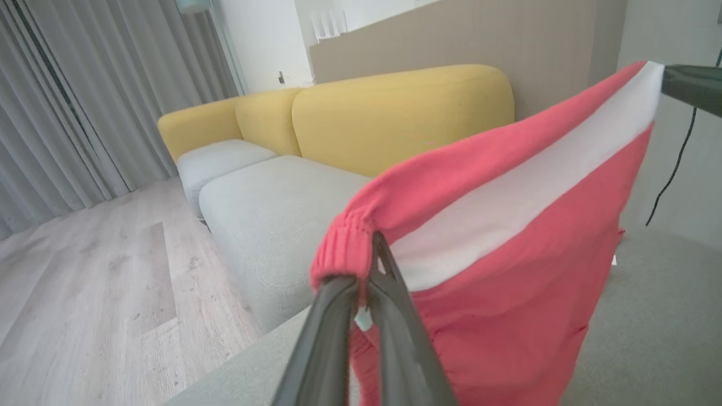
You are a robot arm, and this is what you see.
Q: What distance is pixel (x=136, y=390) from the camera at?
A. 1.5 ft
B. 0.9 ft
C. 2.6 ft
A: C
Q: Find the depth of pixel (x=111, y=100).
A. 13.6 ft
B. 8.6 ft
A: B
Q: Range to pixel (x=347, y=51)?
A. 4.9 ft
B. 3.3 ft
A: A
